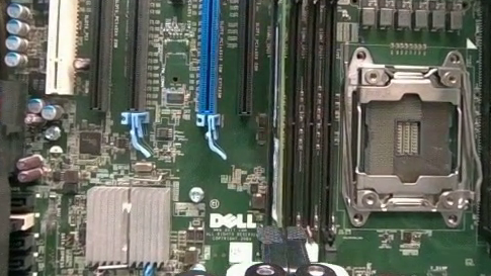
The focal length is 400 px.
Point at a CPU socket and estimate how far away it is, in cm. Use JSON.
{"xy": [410, 151], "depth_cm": 23.2}
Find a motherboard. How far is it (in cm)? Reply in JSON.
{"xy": [309, 55], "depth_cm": 23.0}
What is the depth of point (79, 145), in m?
0.226
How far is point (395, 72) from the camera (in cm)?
23.1
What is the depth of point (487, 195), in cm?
22.9
